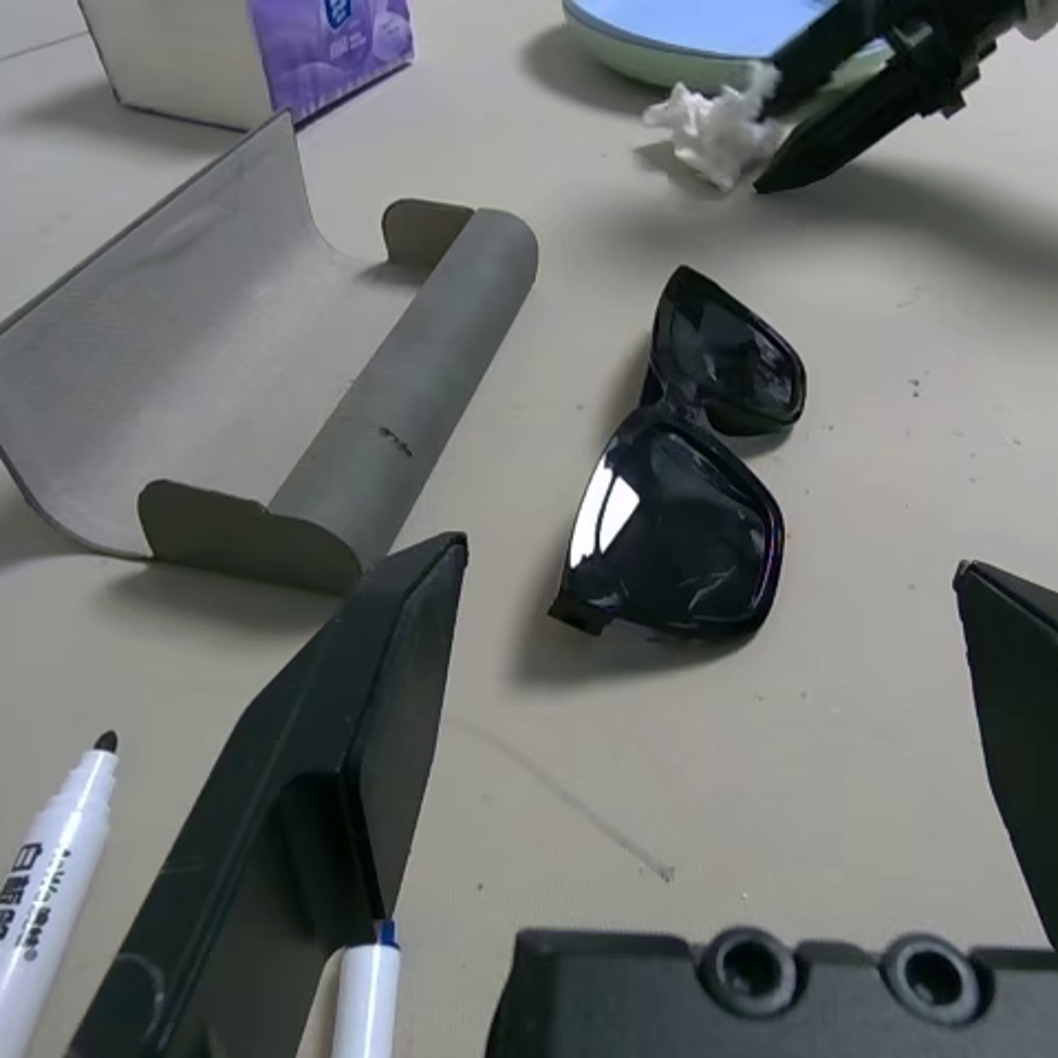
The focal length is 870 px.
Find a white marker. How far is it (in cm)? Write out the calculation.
Position in the image: (12, 964)
Opposite edges: (3, 885), (73, 918)
Span in the image = √((73 - 3)² + (918 - 885)²) = 77 px
True span ≈ 1.3 cm
Distance from the camera = focal length × true span / span in the image = 870 × 1.3 / 77 = 14.7 cm
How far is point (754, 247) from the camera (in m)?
0.349
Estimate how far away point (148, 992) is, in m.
0.059
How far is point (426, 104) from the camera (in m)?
0.434
